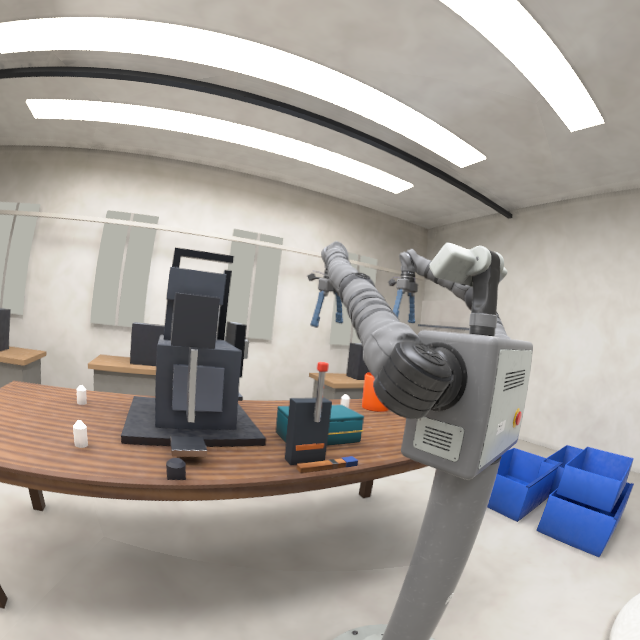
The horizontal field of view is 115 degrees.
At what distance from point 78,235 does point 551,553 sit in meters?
5.439

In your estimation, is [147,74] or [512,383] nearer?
[512,383]

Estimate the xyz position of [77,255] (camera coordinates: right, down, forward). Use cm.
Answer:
(-299.4, -79.6, 310.9)

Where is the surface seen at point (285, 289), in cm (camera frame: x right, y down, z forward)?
(-47.7, -42.2, 439.9)

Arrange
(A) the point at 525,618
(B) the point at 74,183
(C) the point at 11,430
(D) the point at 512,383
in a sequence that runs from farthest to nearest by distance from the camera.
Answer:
(B) the point at 74,183
(A) the point at 525,618
(C) the point at 11,430
(D) the point at 512,383

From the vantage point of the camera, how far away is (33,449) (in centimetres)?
69.0

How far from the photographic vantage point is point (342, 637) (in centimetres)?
83.1

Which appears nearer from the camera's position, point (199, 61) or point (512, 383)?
point (512, 383)

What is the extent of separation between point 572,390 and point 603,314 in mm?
993

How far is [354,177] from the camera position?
12.702 ft

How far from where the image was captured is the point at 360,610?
1.032m

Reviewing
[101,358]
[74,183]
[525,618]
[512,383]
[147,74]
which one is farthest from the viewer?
[74,183]

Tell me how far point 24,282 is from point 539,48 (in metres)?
5.450

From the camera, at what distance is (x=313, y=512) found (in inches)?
75.47

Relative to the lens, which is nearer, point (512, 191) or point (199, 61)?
point (199, 61)

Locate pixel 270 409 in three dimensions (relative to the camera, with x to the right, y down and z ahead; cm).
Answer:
(-27.9, 50.4, 174.3)

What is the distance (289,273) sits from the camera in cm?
441.6

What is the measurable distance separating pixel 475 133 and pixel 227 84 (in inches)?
91.32

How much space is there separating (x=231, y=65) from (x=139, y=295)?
2.756 m

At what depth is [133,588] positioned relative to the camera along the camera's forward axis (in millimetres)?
912

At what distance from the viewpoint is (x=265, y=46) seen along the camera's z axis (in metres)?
1.702

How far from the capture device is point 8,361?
72.39 inches

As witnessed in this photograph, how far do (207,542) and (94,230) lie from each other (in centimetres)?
366.7
